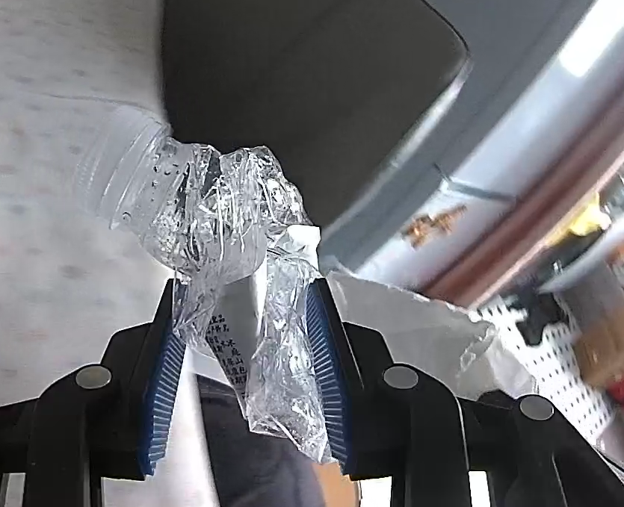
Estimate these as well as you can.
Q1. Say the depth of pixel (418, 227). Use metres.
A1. That's 1.115 metres.

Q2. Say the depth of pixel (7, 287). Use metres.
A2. That's 0.173 metres.

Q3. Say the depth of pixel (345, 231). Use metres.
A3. That's 1.200 metres.

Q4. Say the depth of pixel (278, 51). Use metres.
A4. That's 0.522 metres.

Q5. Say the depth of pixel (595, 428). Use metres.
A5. That's 1.943 metres.

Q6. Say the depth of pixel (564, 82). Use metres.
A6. That's 0.867 metres.

